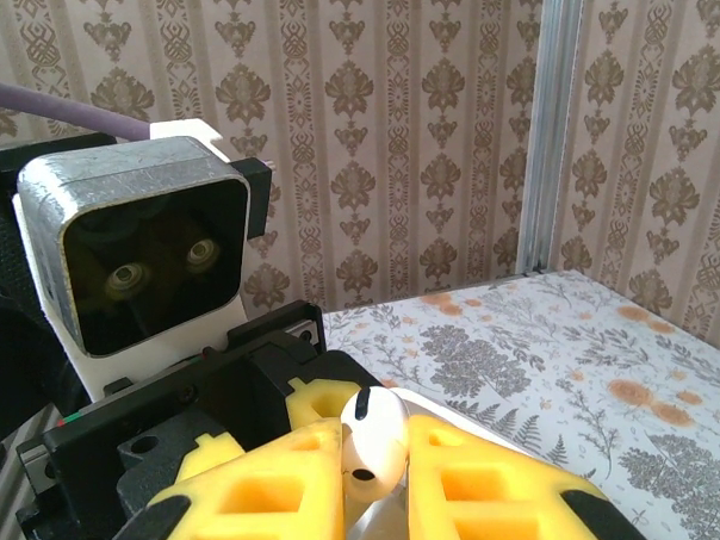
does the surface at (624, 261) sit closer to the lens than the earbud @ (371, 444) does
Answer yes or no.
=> no
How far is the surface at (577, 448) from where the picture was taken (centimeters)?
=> 41.1cm
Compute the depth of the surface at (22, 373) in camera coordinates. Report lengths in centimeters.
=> 20.1cm
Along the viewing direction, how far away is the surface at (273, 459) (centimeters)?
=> 7.4cm
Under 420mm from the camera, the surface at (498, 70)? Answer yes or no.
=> no
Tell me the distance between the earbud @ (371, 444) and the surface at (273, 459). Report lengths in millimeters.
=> 19mm
